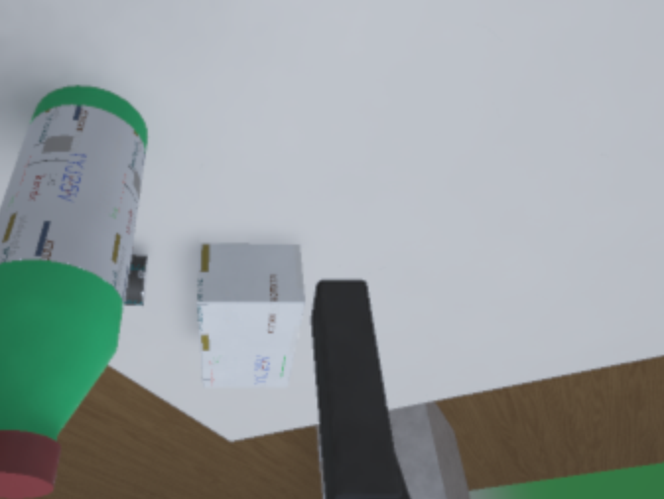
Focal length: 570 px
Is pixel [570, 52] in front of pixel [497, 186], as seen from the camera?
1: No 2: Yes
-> 2
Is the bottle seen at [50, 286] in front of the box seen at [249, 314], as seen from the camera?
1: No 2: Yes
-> 2
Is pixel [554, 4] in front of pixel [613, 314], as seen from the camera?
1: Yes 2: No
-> 1
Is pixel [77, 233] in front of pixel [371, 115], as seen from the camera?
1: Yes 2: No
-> 1
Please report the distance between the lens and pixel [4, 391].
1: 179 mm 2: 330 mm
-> 1
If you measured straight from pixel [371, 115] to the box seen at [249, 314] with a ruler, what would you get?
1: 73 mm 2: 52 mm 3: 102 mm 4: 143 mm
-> 4
